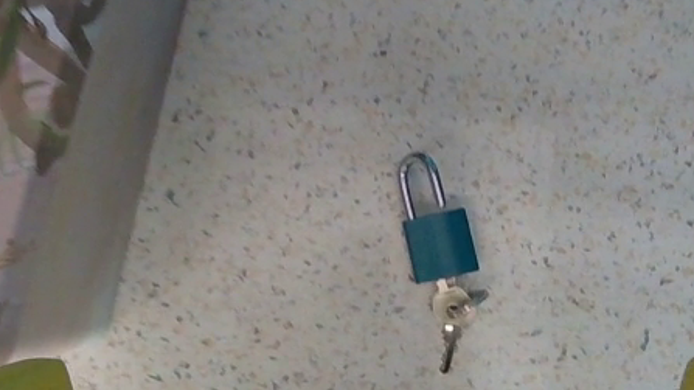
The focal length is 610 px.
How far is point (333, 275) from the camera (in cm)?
23.4
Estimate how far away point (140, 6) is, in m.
0.201
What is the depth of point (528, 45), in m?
0.253
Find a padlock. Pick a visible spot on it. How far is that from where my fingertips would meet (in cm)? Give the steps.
Where the fingertips would meet: at (374, 389), depth ≈ 9.3 cm
Padlock: at (441, 238), depth ≈ 22.8 cm
Forward = object depth − fingertip depth = 22.8 − 9.3 = 13.5 cm
Right of the fingertips ≈ 2.7 cm
Down from the fingertips ≈ -0.6 cm
Straight-line distance = √(forward² + right² + down²) = √(13.5² + 2.7² + (-0.6)²) = 13.8 cm
